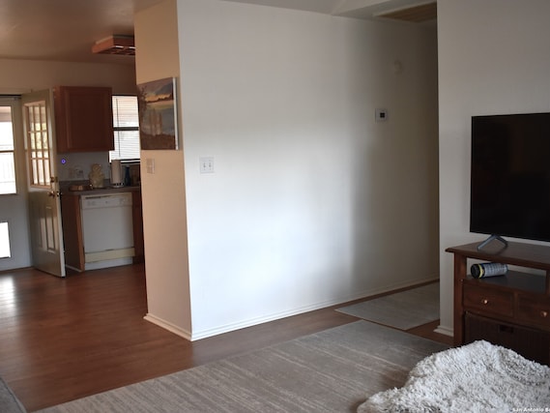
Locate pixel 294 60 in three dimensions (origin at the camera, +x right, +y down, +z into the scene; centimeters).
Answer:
(15, -112, 470)

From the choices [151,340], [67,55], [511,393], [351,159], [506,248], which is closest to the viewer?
[511,393]

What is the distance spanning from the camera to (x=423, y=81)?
557cm

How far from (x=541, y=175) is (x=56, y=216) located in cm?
493

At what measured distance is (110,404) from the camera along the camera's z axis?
10.7 ft

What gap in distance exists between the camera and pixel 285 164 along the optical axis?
473 cm

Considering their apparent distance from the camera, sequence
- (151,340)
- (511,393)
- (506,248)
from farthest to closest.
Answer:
(151,340) > (506,248) > (511,393)

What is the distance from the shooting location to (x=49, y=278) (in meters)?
6.61

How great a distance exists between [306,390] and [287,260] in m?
1.55

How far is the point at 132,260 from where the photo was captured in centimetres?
725

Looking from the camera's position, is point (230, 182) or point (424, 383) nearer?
point (424, 383)

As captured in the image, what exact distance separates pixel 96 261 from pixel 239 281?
2.99 metres

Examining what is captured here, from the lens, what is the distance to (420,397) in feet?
9.86

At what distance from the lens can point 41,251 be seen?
6.99 meters

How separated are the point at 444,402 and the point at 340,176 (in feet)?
8.06

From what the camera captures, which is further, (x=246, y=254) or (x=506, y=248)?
(x=246, y=254)

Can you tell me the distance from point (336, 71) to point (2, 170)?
423cm

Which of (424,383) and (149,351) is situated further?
(149,351)

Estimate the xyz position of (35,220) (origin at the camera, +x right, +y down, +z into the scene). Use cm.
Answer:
(-273, 15, 707)

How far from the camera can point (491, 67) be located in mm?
3785

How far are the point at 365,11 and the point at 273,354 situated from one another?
2.71m

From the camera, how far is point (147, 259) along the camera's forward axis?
15.8 ft

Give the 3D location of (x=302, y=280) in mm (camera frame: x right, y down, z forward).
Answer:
(215, 584, 4888)
